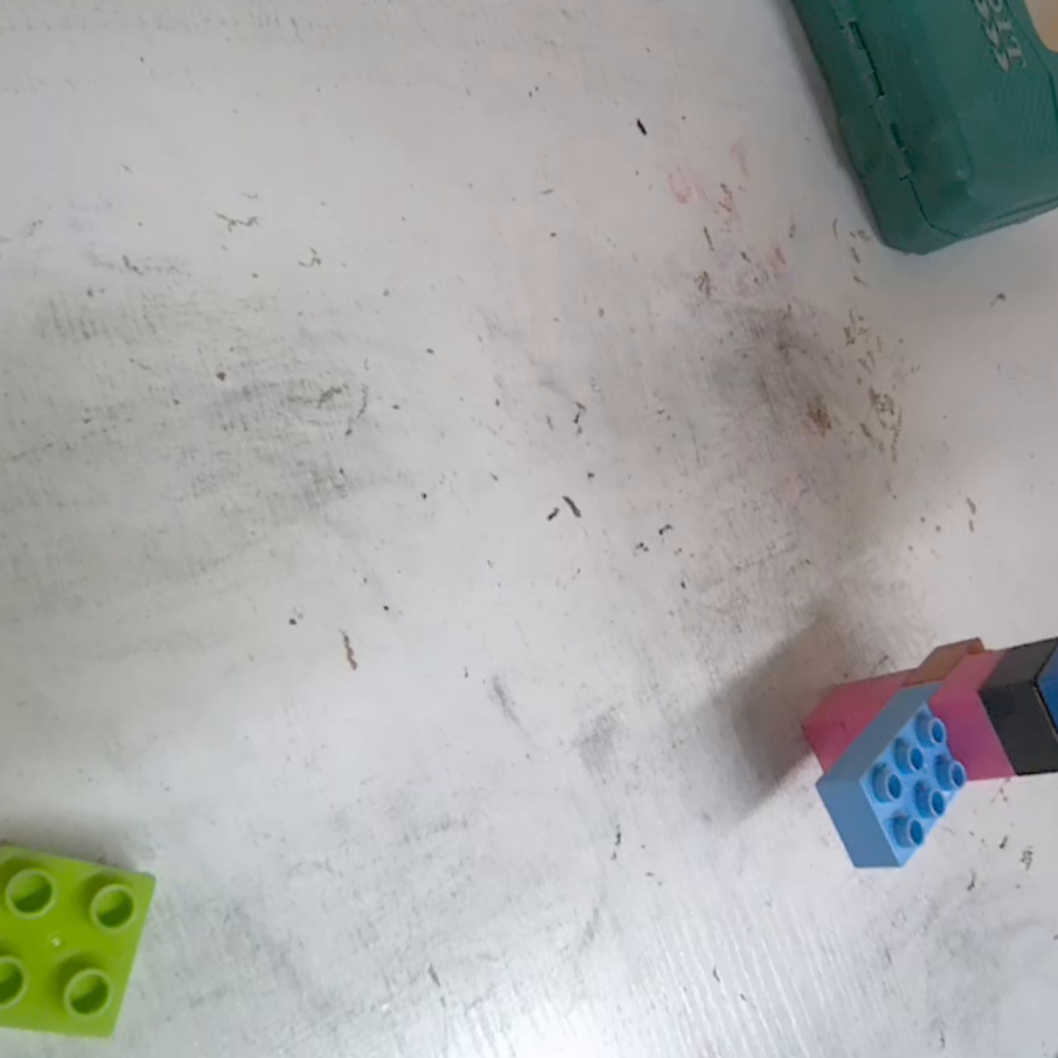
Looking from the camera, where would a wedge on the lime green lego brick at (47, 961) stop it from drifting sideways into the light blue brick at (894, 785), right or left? right
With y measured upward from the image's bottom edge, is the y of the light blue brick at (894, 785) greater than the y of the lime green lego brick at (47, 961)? yes
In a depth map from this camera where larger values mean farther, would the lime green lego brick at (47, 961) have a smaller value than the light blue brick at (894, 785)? yes
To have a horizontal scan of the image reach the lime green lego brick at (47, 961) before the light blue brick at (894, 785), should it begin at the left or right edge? left
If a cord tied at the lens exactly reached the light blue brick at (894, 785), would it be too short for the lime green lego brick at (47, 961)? no
